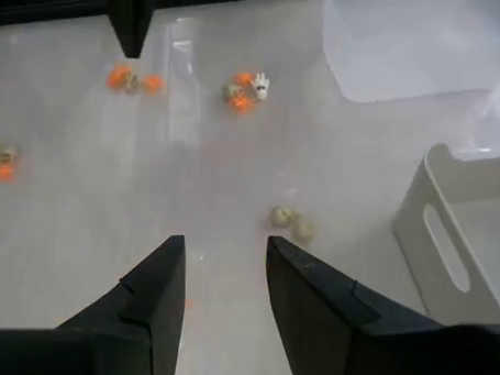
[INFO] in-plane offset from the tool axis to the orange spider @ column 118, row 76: 11.5 centimeters left and 4.0 centimeters up
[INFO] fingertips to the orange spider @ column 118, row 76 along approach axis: 37.2 centimeters
